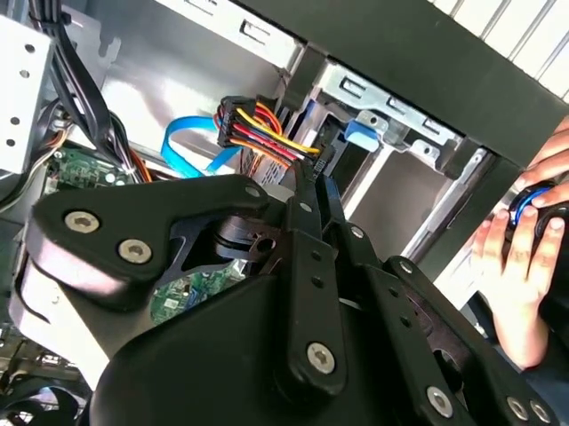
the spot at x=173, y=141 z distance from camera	319 millimeters
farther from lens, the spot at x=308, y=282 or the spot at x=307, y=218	the spot at x=307, y=218
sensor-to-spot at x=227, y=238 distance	112 millimeters
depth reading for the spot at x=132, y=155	249 millimeters
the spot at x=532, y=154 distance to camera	176 millimeters
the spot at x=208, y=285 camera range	375 millimeters
